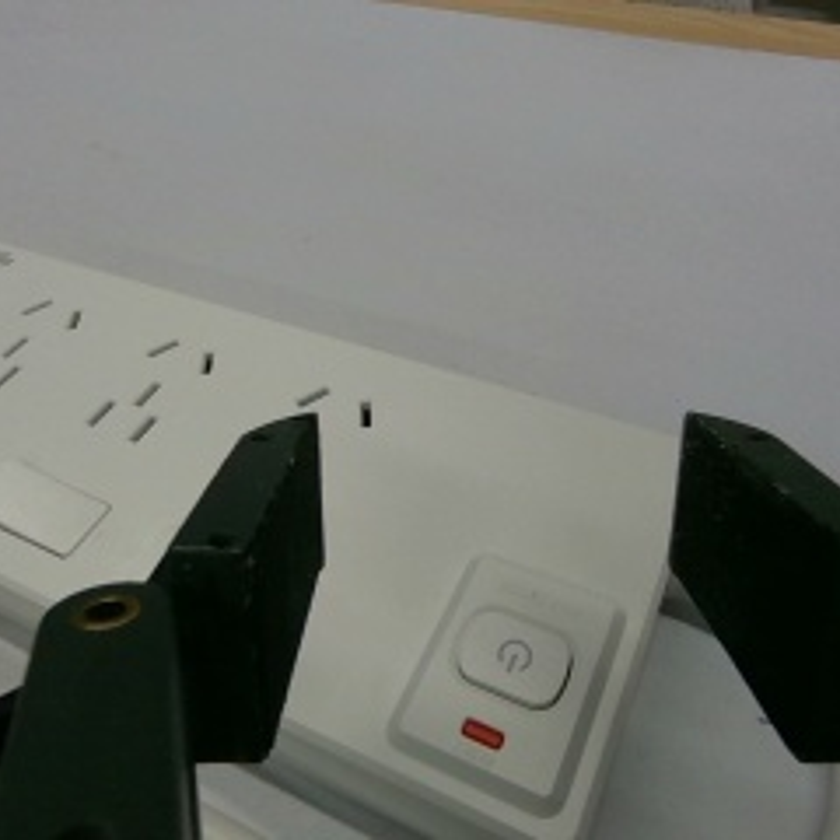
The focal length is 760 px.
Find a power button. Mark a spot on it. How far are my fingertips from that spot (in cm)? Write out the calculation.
Where the fingertips would meet: pixel (492, 464), depth ≈ 11.2 cm
Power button: pixel (512, 656), depth ≈ 12.6 cm
Forward = object depth − fingertip depth = 12.6 − 11.2 = 1.4 cm
Right of the fingertips ≈ 0.4 cm
Down from the fingertips ≈ 3.3 cm
Distance = √(forward² + right² + down²) = √(1.4² + 0.4² + 3.3²) = 3.6 cm
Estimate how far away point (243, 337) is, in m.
0.19
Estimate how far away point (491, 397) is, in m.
0.17
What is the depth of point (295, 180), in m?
0.28
